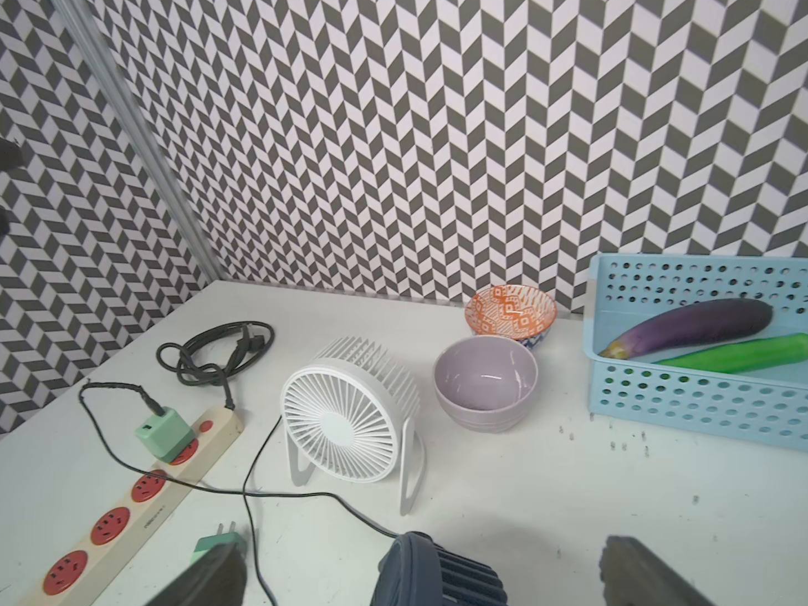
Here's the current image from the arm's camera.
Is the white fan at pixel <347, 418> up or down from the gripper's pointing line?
down
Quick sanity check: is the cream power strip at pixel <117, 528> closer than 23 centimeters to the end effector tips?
No
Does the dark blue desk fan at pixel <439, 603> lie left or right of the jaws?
right
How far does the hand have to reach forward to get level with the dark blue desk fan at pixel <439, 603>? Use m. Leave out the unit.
0.050
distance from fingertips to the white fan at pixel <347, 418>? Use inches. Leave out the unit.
9.6
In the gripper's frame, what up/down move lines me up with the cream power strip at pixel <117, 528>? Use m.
0.239 down
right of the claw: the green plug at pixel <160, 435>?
No
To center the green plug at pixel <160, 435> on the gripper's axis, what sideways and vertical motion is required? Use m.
0.265 left and 0.186 down
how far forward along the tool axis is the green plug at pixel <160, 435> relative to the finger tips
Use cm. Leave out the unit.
25.9
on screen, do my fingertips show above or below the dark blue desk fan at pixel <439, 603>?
Above
